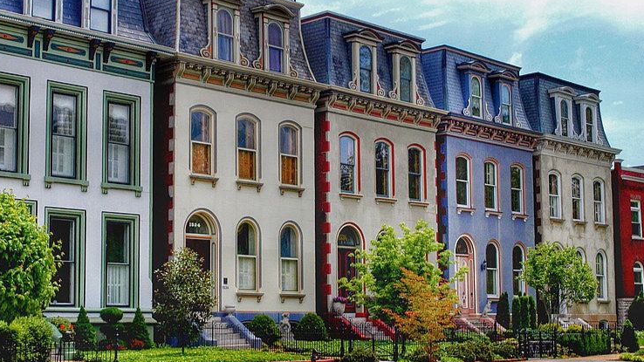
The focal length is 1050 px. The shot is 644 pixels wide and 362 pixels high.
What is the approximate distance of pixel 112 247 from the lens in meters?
32.1

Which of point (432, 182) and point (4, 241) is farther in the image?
point (432, 182)

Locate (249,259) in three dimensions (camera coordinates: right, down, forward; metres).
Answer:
(-2.52, 2.71, 36.24)

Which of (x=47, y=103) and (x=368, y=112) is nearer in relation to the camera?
(x=47, y=103)

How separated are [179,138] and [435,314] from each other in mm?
10892

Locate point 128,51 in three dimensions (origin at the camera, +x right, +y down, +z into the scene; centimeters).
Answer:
(-596, -399, 3243)

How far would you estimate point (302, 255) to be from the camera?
124ft

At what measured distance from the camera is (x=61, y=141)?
31033 mm

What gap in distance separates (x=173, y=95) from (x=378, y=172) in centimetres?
1055

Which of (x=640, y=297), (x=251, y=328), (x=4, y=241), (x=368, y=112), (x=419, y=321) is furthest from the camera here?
(x=640, y=297)

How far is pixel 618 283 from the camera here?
53581mm

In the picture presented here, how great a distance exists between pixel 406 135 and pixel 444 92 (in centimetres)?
366

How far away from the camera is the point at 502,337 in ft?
128

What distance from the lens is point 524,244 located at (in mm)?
48005

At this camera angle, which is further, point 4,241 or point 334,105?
point 334,105

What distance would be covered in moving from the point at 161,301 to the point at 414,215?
13379 mm

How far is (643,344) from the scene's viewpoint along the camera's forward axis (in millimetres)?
43234

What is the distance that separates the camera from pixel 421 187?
4293 centimetres

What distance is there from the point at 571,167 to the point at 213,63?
2314cm

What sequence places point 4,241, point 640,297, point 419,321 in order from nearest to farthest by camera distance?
1. point 4,241
2. point 419,321
3. point 640,297

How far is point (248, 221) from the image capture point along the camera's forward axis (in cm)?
3606

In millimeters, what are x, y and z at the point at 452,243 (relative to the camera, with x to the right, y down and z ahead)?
(5451, 2625, 43856)

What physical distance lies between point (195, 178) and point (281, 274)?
526cm
